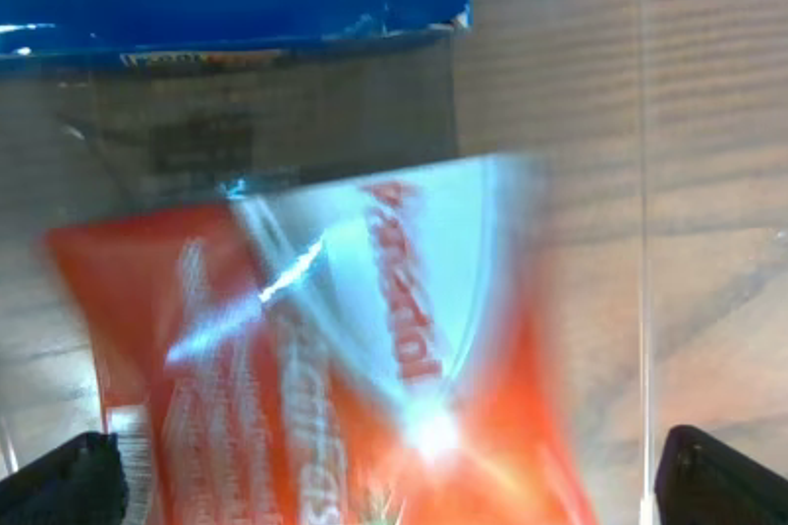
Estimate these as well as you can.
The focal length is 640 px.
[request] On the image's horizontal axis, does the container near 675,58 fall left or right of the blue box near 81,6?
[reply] Right.
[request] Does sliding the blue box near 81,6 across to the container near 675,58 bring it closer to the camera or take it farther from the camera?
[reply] Farther.
